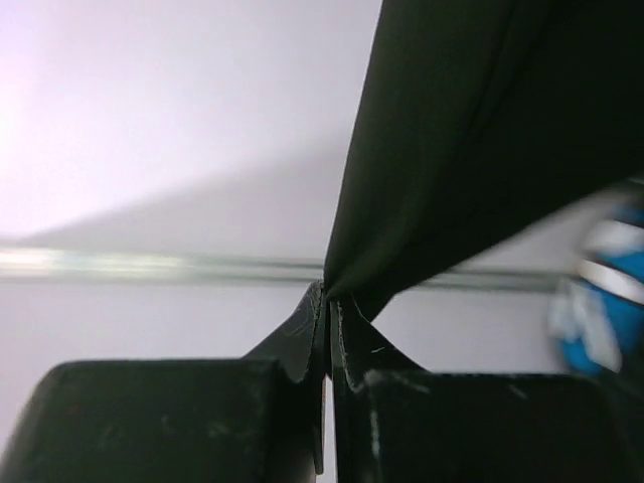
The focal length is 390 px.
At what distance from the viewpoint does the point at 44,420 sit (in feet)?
0.104

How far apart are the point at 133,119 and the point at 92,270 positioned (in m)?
0.260

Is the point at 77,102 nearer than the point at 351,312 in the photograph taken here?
No

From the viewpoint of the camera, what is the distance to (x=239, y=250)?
1.873 feet

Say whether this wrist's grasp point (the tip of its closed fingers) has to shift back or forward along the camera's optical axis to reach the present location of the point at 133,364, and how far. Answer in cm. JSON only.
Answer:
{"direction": "back", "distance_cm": 11.4}

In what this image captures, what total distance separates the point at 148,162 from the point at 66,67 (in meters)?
0.123

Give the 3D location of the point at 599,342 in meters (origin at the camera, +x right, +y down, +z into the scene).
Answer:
(0.305, 0.113, 0.436)

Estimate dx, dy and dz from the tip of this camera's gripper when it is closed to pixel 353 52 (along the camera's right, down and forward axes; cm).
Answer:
(2.6, -21.3, 25.2)

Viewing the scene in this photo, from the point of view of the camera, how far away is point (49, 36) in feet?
1.242

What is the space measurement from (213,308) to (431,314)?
0.998 feet

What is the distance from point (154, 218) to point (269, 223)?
157 mm

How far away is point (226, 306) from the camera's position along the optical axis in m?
0.545

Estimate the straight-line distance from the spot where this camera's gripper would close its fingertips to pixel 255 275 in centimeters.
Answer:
43.9

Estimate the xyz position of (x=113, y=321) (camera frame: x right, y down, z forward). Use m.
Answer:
(-0.285, 0.105, 0.519)

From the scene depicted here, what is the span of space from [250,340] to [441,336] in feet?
0.838

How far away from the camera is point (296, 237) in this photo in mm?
563

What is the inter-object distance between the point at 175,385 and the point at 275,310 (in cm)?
52.3

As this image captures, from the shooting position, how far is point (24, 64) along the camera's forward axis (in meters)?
0.399

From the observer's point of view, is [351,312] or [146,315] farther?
[146,315]

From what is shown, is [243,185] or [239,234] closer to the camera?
[243,185]

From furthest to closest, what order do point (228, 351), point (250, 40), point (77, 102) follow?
point (228, 351), point (77, 102), point (250, 40)

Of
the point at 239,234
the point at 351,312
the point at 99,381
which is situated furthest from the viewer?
the point at 239,234

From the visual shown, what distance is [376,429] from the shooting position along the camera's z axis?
0.032 meters

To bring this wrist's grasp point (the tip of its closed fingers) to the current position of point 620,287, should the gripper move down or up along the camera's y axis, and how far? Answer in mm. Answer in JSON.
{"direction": "down", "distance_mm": 27}

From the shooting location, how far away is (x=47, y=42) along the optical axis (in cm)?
38.2

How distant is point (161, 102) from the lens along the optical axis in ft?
1.381

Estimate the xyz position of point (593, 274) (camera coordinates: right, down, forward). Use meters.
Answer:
(0.313, 0.038, 0.458)
